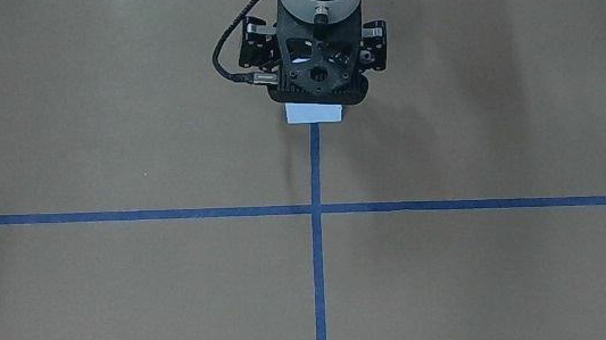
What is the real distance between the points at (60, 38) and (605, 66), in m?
0.633
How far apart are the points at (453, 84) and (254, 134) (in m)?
0.234
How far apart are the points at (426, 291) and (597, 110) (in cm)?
28.9
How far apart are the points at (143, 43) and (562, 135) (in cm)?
49.0
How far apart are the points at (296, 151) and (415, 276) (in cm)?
18.6
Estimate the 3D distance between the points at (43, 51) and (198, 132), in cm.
20.4
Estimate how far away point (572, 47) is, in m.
0.931
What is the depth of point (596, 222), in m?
0.844
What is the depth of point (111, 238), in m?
0.811
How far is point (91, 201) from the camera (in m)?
0.823
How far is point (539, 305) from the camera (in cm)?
80.6
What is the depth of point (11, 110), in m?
0.862
